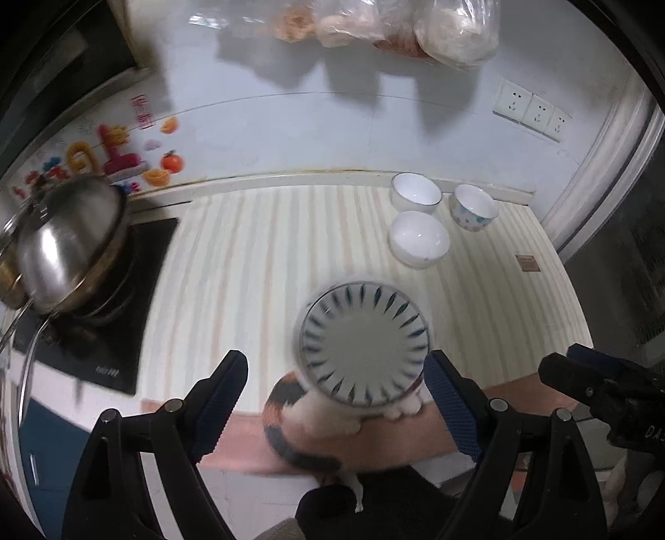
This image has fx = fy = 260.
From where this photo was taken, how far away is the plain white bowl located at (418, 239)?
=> 45.7 cm
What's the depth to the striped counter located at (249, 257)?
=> 44.6 cm
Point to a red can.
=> not visible
